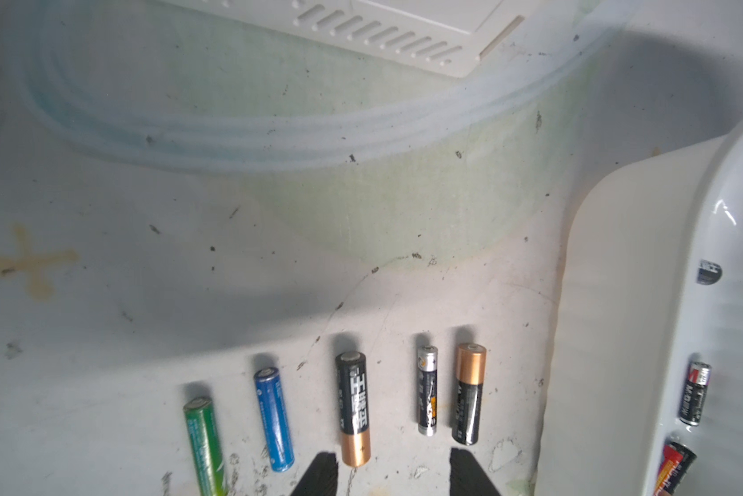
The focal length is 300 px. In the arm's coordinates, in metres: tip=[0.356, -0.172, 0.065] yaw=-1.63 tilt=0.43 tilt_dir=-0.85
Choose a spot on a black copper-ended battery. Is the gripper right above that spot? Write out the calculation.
Black copper-ended battery: at (350, 362)
Going straight down, the gripper lands at: (365, 389)
Error right in the picture ≈ -0.006 m
Error up in the picture ≈ 0.012 m
Picture right, in the arm's axes = (cos(yaw), sin(yaw)) = (cos(-1.63), sin(-1.63)) = (-0.059, -0.998)
Picture up, in the arm's axes = (-sin(yaw), cos(yaw)) = (0.998, -0.059)
Move = error right × picture right + error up × picture up = -0.006 × (-0.059, -0.998) + 0.012 × (0.998, -0.059) = (0.012, 0.005) m
Goal = tip + move = (0.356, -0.172) + (0.012, 0.005) = (0.368, -0.167) m
Length of the move = √(0.012² + 0.005²) = 0.013 m
Lined up (within 0.02 m)? 0.013 < 0.02, so yes
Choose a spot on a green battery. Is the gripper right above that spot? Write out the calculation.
Green battery: at (199, 414)
Going straight down, the gripper lands at: (365, 389)
Error right in the picture ≈ -0.067 m
Error up in the picture ≈ -0.003 m
Picture right, in the arm's axes = (cos(yaw), sin(yaw)) = (cos(-1.63), sin(-1.63)) = (-0.059, -0.998)
Picture up, in the arm's axes = (-sin(yaw), cos(yaw)) = (0.998, -0.059)
Move = error right × picture right + error up × picture up = -0.067 × (-0.059, -0.998) + (-0.003) × (0.998, -0.059) = (0.001, 0.067) m
Goal = tip + move = (0.356, -0.172) + (0.001, 0.067) = (0.357, -0.105) m
Length of the move = √(0.001² + 0.067²) = 0.067 m
Lined up (within 0.02 m)? 0.067 ≥ 0.02, so no
